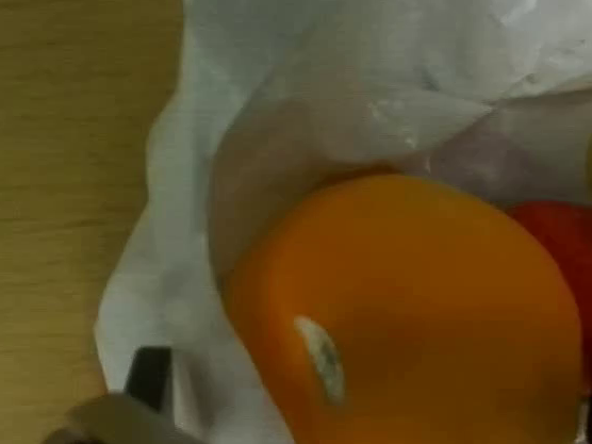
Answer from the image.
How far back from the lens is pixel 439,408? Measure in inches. 6.0in.
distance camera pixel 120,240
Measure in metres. 0.207m.
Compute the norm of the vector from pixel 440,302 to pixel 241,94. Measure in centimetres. 6.4cm.
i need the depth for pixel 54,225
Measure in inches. 8.1in.
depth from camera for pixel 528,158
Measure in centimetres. 19.4cm.
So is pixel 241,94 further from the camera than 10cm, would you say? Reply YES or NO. YES.
